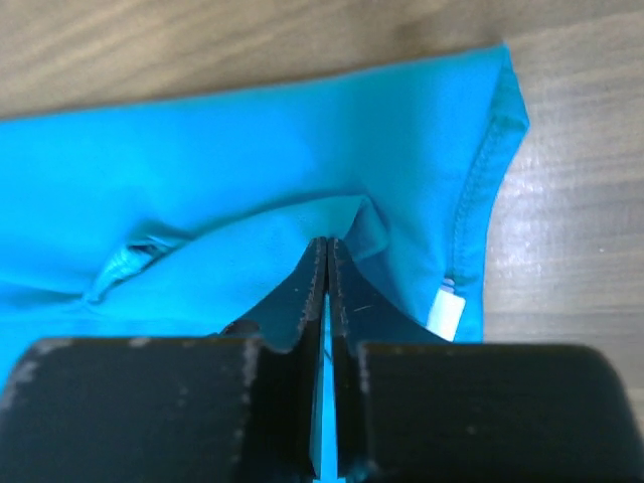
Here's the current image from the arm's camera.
Measure how far the fabric seen at x=202, y=171 and the spot at pixel x=3, y=83 are from each other. The distance is about 10.5 cm.
Measure how far the white tag seen at x=445, y=311 and the spot at pixel x=410, y=414 are from each other. The distance is about 14.8 cm.
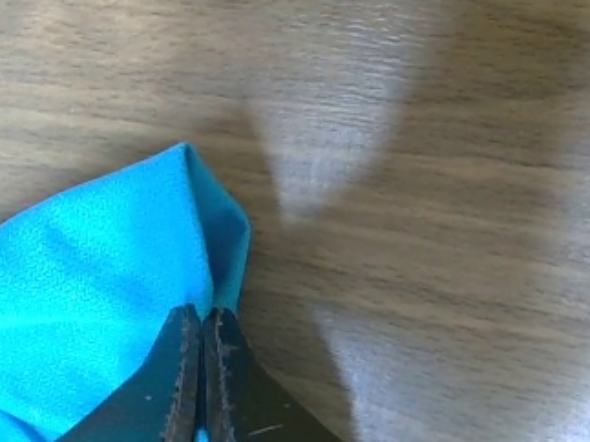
Measure how far the spot at pixel x=578, y=221 and the spot at pixel x=291, y=422 are from each other. The distance is about 7.7 cm.
Measure how far the spot at pixel x=79, y=271 and the teal fabric seen at x=13, y=320 are from each other. The distance is about 2.5 cm.
